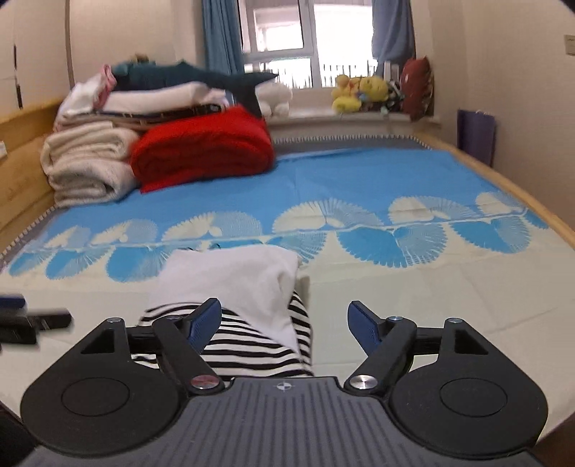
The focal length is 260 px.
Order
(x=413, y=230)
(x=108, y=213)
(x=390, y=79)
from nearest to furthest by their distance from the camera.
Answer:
(x=413, y=230) < (x=108, y=213) < (x=390, y=79)

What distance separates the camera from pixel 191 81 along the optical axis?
97.3 cm

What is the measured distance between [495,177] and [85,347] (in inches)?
41.78

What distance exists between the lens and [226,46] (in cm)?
159.6

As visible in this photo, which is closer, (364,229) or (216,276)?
(216,276)

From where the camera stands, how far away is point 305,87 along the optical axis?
2.026m

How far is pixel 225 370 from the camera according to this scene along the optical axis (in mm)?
266

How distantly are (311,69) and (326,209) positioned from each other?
1.851 metres

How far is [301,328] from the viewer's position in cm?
35.5

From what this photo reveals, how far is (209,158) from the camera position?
3.116ft

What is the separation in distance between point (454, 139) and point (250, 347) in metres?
1.525

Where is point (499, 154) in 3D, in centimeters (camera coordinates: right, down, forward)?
(112.1, -45.2, 100.0)

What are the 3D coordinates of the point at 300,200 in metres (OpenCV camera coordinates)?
(0.050, -0.116, 0.760)

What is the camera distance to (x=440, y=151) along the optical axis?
102.0 cm

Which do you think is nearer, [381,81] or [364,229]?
[364,229]

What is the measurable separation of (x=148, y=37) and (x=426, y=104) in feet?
5.458

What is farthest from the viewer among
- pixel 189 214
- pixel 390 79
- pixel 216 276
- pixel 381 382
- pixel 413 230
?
pixel 390 79

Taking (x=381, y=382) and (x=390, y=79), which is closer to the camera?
(x=381, y=382)

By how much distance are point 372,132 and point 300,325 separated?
131.3cm

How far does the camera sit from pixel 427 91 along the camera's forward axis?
1.170 meters

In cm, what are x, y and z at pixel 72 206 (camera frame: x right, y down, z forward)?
(-103.9, -17.4, 100.9)

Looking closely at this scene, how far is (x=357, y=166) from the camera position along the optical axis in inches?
37.98

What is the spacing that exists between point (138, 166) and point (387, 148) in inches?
43.31
